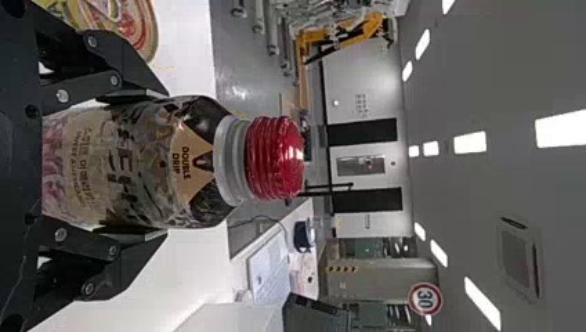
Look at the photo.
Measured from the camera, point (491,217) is 13.1 ft away.
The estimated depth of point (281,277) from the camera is 3.4 ft.
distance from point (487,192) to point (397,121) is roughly 18.8 ft
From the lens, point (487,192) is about 13.3 ft away.
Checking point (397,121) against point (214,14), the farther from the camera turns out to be point (397,121).
